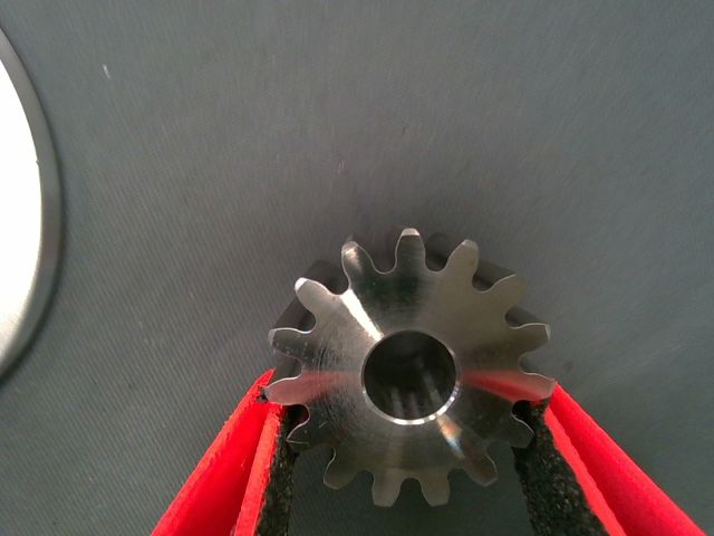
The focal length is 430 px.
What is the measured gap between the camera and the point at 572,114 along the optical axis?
0.106 m

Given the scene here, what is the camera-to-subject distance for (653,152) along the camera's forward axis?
0.109m

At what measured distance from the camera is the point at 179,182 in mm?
101

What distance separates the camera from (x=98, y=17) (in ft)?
0.314

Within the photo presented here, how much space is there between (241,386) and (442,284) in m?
0.065

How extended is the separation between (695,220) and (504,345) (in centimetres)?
8.0

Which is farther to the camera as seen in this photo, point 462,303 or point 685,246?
point 685,246

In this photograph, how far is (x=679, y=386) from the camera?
119 millimetres

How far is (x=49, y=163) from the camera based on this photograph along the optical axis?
0.097 m

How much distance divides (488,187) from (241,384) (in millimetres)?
80

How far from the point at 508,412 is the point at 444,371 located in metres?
0.013

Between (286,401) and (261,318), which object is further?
(261,318)

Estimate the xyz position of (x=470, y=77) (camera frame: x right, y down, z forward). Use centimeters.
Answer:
(2.6, -4.5, 10.3)

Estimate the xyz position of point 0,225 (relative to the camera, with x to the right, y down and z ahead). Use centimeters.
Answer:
(-8.2, -0.8, 9.6)

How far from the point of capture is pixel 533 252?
0.362ft

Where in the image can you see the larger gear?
(409, 374)

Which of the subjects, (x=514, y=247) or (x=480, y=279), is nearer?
(x=480, y=279)

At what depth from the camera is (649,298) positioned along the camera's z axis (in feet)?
0.376
